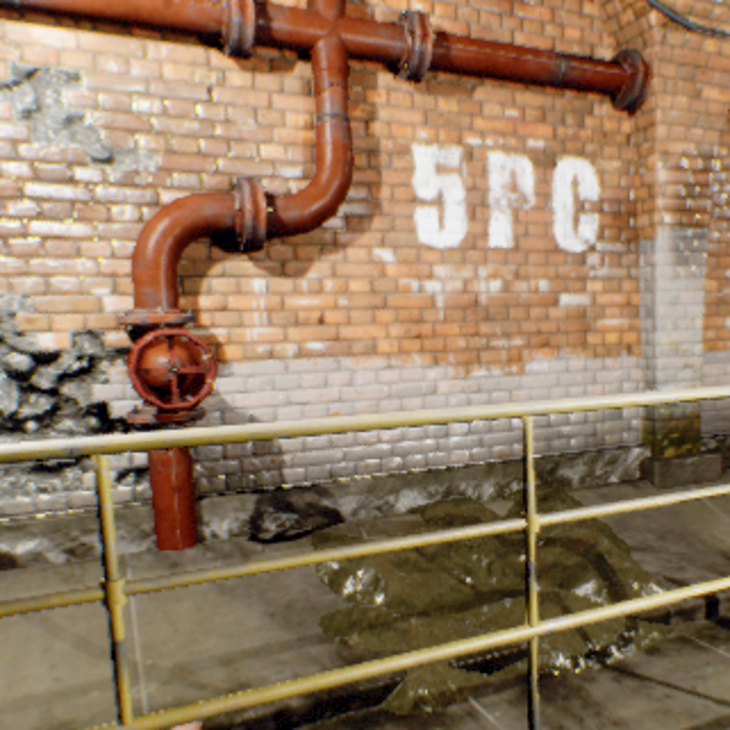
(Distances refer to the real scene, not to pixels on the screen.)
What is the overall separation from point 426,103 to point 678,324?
232 centimetres

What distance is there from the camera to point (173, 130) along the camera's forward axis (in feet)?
13.5

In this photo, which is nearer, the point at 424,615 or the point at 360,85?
the point at 424,615

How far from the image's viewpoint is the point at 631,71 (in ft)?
15.8

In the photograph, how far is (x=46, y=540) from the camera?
385 centimetres

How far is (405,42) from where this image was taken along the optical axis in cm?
433

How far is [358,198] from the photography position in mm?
4460

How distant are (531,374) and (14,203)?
10.2 feet

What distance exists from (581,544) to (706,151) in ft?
9.95

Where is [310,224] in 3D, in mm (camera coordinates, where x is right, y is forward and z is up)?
(-270, 4191, 758)

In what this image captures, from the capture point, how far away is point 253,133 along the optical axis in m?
4.26

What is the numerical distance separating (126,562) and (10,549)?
541 mm

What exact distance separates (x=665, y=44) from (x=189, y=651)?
456 centimetres

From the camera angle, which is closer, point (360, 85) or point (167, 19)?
point (167, 19)

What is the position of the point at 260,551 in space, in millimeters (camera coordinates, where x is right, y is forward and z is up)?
(-548, 4005, -1036)

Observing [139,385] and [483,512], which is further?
[483,512]

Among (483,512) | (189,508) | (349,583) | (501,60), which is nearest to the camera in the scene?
(349,583)

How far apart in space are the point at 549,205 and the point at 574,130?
21.5 inches

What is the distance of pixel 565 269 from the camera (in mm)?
4943

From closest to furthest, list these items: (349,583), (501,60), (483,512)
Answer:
(349,583), (483,512), (501,60)

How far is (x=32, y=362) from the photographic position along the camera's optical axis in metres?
3.92

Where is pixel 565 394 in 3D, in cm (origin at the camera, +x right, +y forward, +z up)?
(142, 496, -22)

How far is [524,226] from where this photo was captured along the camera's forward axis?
4.83m
